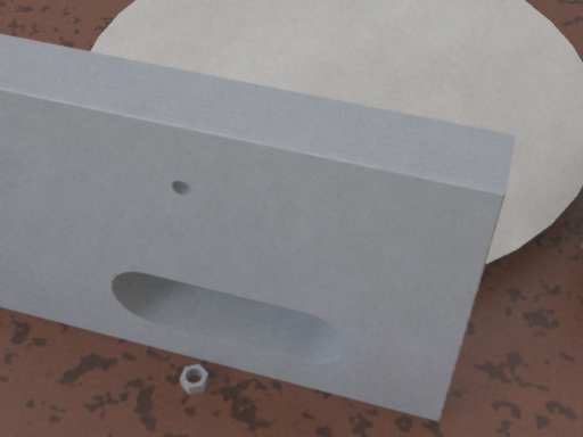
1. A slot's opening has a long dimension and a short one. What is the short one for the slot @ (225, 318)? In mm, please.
32
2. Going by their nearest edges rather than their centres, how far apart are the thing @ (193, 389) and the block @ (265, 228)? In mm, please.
5
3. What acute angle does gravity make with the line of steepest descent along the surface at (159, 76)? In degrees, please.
90
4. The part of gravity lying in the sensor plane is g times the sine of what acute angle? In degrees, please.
41
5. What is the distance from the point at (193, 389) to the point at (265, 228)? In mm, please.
93
